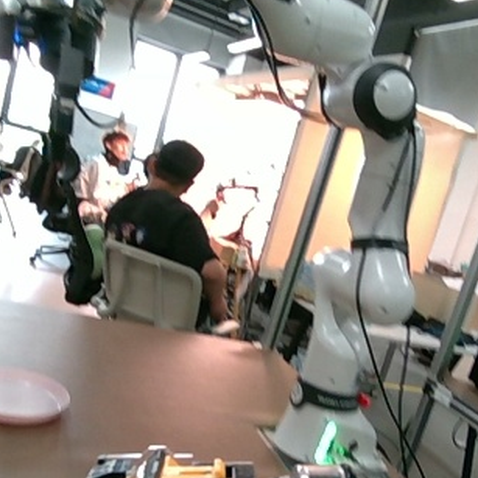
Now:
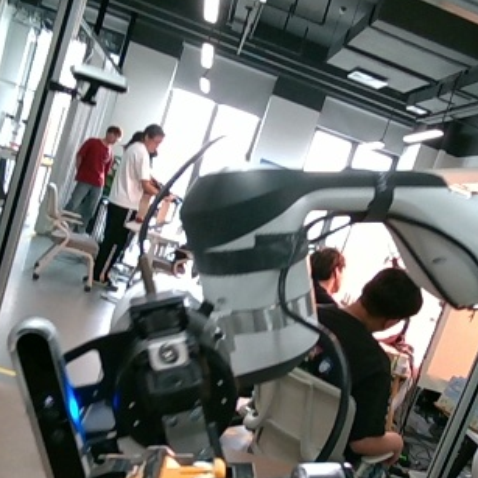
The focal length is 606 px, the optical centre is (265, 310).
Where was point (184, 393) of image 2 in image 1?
moved
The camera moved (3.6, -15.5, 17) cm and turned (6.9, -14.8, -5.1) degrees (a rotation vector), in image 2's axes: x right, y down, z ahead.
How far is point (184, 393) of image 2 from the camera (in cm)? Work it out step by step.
In image 1: it moved, so can't triangulate
Depth ≈ 40.4 cm
